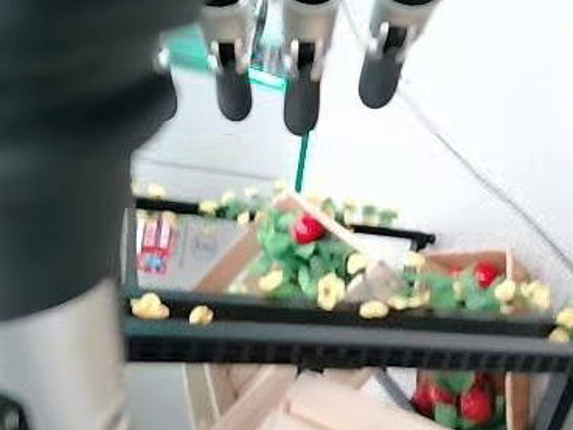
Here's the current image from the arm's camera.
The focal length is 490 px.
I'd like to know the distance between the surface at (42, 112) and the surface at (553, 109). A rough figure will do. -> 112 centimetres
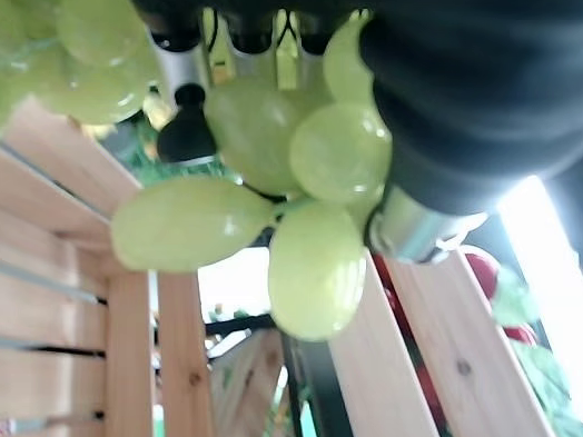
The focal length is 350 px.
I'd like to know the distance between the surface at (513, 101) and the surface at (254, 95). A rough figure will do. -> 8 centimetres
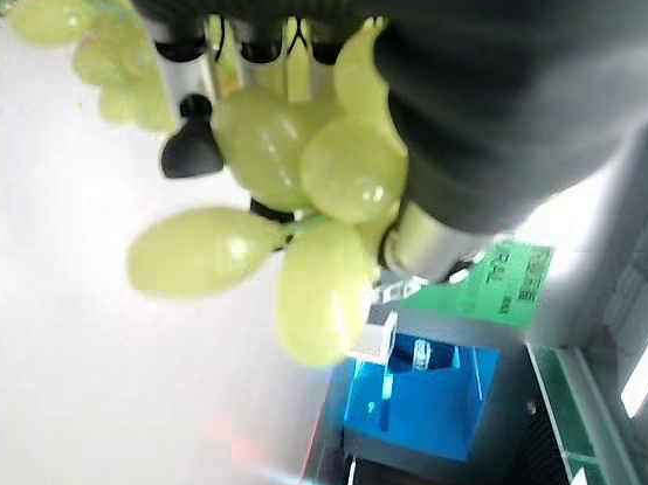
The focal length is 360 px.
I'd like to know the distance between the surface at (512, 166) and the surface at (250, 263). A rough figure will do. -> 7 centimetres
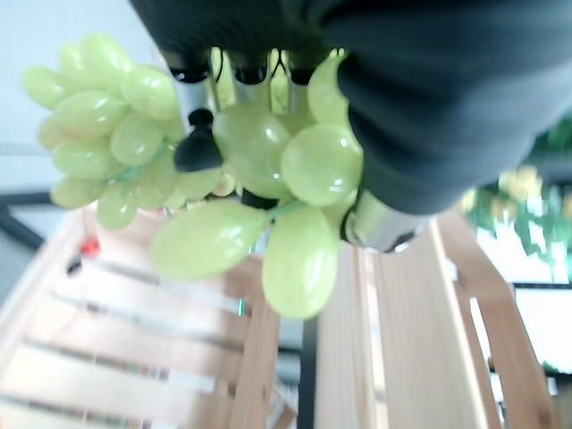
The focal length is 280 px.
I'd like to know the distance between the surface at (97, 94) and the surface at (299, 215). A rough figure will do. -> 11 centimetres
